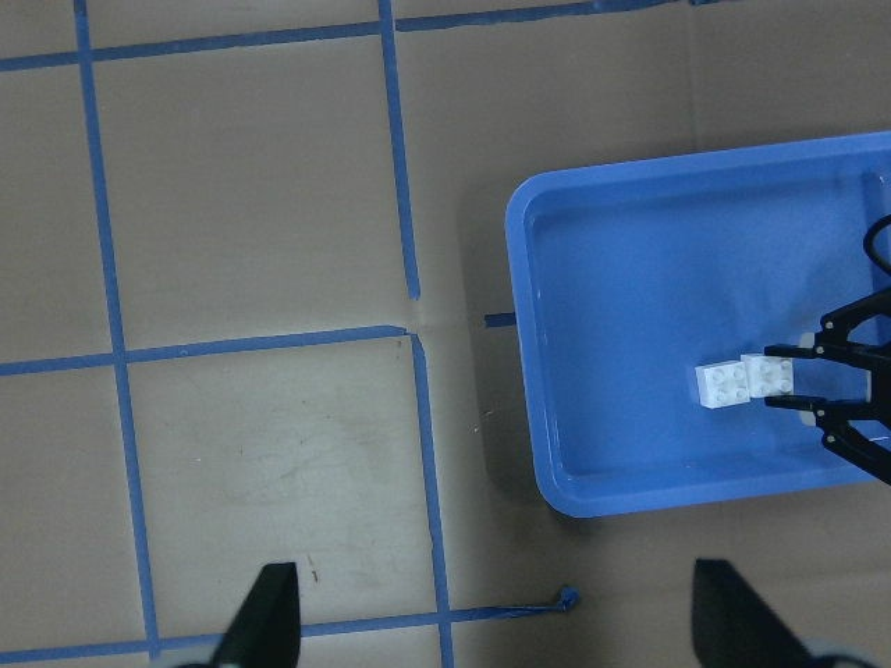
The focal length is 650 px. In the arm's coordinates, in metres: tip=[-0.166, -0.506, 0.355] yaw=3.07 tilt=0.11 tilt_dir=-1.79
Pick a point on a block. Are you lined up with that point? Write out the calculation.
Block: at (721, 382)
Going straight down, the gripper lands at: (461, 405)
Gap right in the picture ≈ 0.203 m
Gap up in the picture ≈ 0.018 m
Picture right, in the arm's axes = (cos(yaw), sin(yaw)) = (cos(3.07), sin(3.07)) = (-0.997, 0.072)
Picture up, in the arm's axes = (-sin(yaw), cos(yaw)) = (-0.072, -0.997)
Move = gap right · picture right + gap up · picture up = 0.203 · (-0.997, 0.072) + 0.018 · (-0.072, -0.997) = (-0.204, -0.003) m
Target = tip + move = (-0.166, -0.506) + (-0.204, -0.003) = (-0.370, -0.509) m
Length of the move = √((-0.204)² + (-0.003)²) = 0.204 m
Lined up (within 0.02 m)? 0.204 ≥ 0.02, so no
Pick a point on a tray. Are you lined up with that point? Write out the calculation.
Tray: at (660, 267)
Going straight down, the gripper lands at: (461, 405)
Gap right in the picture ≈ 0.163 m
Gap up in the picture ≈ 0.109 m
Picture right, in the arm's axes = (cos(yaw), sin(yaw)) = (cos(3.07), sin(3.07)) = (-0.997, 0.072)
Picture up, in the arm's axes = (-sin(yaw), cos(yaw)) = (-0.072, -0.997)
Move = gap right · picture right + gap up · picture up = 0.163 · (-0.997, 0.072) + 0.109 · (-0.072, -0.997) = (-0.170, -0.097) m
Target = tip + move = (-0.166, -0.506) + (-0.170, -0.097) = (-0.336, -0.603) m
Length of the move = √((-0.170)² + (-0.097)²) = 0.196 m
Lined up (within 0.02 m)? 0.196 ≥ 0.02, so no
